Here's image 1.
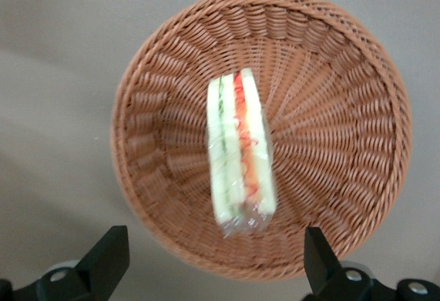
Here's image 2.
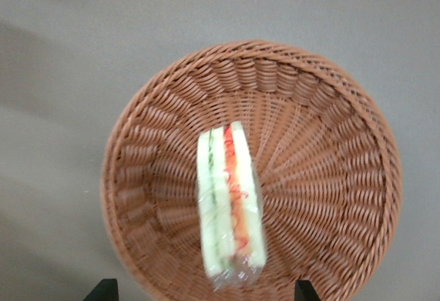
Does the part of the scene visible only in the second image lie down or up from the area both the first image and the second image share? Up
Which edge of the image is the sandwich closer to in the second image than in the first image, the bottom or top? Bottom
